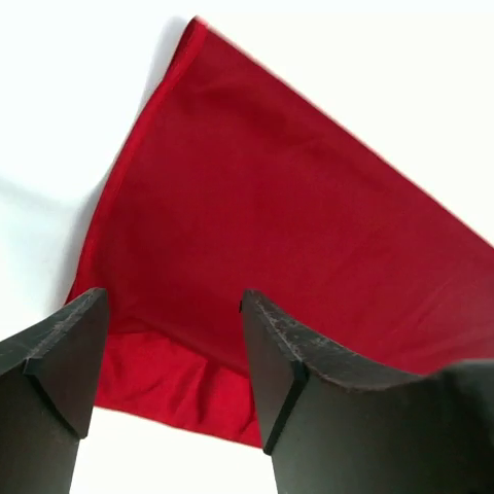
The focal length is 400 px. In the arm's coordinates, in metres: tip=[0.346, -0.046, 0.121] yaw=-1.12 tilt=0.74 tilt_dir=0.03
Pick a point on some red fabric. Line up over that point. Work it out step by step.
Red fabric: pixel (239, 189)
Spot straight below the gripper: (118, 243)
Gap right in the picture: about 0.081 m
Gap up in the picture: about 0.031 m
Picture right, in the arm's axes = (cos(yaw), sin(yaw)) = (cos(-1.12), sin(-1.12)) = (0.436, -0.900)
Picture up, in the arm's axes = (-sin(yaw), cos(yaw)) = (0.900, 0.436)
Move = gap right * picture right + gap up * picture up = 0.081 * (0.436, -0.900) + 0.031 * (0.900, 0.436) = (0.063, -0.059) m
Target = tip + move = (0.346, -0.046) + (0.063, -0.059) = (0.409, -0.105) m
Length of the move = sqrt(0.063^2 + (-0.059)^2) = 0.086 m
Lined up to begin with (within 0.02 m)? 0.086 >= 0.02, so no
